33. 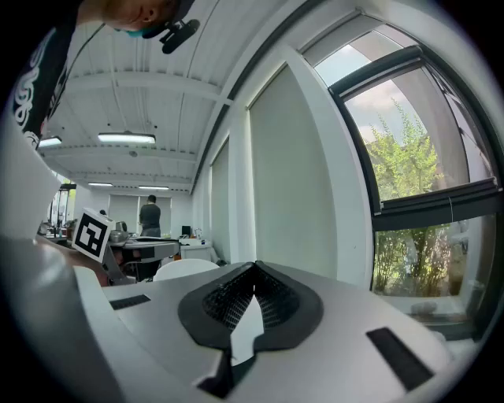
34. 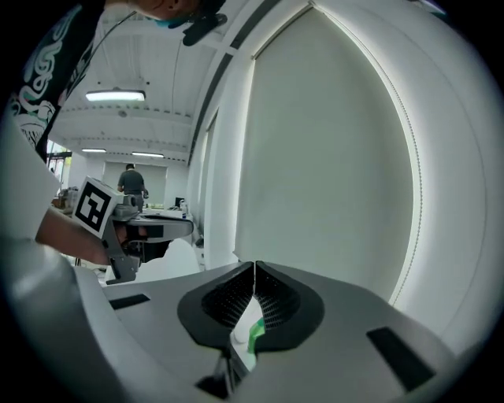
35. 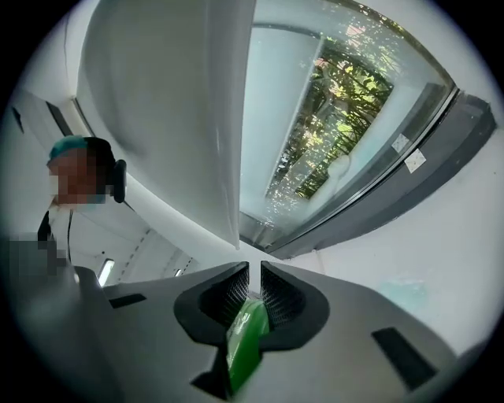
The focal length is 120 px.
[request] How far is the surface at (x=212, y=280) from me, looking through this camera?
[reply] It's about 6.3 centimetres away.
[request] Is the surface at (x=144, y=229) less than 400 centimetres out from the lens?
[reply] yes
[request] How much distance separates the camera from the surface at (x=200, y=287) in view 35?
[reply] 5.4 centimetres.
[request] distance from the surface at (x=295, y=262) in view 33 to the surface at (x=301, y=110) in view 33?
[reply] Just about 108.5 centimetres.
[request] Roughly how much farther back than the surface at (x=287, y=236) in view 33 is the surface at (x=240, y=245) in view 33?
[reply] The surface at (x=240, y=245) in view 33 is farther by 27.5 centimetres.
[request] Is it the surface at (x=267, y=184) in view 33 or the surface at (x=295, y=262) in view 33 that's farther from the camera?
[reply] The surface at (x=267, y=184) in view 33, I'd say.
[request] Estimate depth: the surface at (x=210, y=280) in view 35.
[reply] It's about 6.3 centimetres away.
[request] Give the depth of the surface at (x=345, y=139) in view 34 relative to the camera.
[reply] The surface at (x=345, y=139) in view 34 sits about 25.7 centimetres away.
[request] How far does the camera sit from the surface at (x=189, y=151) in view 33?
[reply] About 311.5 centimetres.
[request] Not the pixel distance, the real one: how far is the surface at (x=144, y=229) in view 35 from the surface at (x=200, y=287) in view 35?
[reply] It comes to 372.7 centimetres.
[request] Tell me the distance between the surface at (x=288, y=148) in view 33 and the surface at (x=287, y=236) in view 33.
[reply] 63.7 centimetres or so.
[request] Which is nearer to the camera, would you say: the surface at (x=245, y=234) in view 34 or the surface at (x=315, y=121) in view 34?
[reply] The surface at (x=315, y=121) in view 34 is the nearer one.
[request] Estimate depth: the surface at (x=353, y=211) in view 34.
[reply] Looks like 24.3 centimetres.
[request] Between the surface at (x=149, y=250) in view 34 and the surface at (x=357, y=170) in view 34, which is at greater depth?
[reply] Farther: the surface at (x=357, y=170) in view 34
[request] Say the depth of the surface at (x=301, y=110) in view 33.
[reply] Depth: 71.9 centimetres.
